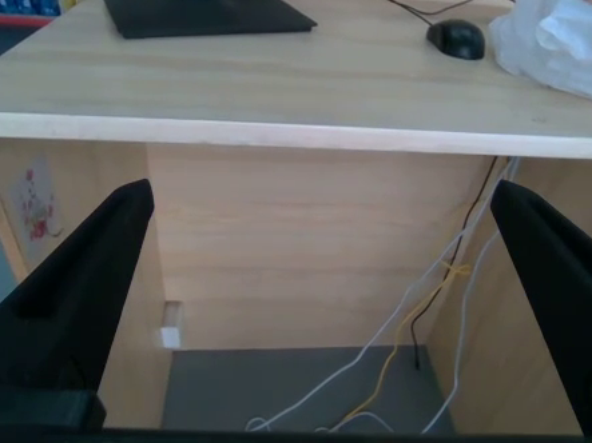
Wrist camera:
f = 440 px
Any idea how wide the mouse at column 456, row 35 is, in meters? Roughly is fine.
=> about 0.06 meters
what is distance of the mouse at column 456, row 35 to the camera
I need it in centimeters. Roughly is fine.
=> about 49 centimeters
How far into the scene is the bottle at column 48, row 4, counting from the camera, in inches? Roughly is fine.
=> about 59 inches
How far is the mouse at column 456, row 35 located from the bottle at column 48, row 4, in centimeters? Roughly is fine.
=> about 152 centimeters
